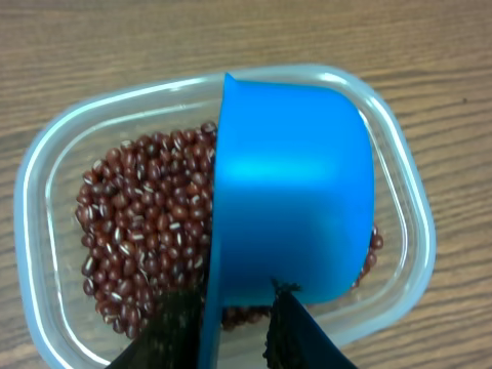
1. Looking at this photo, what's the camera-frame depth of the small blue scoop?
0.093 m
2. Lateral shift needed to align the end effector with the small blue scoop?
right 0.015 m
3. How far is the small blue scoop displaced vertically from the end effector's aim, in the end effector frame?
up 0.029 m
